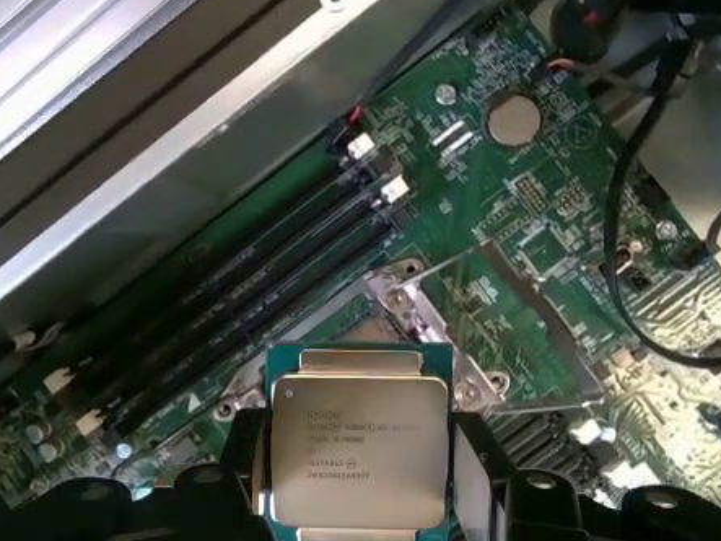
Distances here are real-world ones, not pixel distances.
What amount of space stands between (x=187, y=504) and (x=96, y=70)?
23.6cm

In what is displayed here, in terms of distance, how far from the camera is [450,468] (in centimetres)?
14.5

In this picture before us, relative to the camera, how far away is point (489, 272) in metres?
0.26

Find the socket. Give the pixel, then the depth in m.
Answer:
(422, 320), 0.253 m

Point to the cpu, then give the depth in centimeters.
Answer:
(357, 445), 14.2 centimeters

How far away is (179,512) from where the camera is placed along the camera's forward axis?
0.318ft

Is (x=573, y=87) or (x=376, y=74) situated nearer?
(x=376, y=74)

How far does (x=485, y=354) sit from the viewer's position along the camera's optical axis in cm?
26.3

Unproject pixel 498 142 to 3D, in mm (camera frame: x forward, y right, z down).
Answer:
(254, 54, -50)

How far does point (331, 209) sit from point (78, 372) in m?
0.12

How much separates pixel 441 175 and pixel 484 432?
0.467 ft

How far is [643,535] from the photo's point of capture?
10.0 centimetres

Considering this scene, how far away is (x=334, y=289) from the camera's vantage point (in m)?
0.26

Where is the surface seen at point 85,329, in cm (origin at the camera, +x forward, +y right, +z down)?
(25.9, -11.5, 2.5)

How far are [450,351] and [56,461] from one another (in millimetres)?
197

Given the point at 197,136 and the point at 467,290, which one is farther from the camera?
the point at 467,290

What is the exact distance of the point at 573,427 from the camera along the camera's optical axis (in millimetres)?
249

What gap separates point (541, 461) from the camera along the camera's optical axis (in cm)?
26.1

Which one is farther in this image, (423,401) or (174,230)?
(174,230)
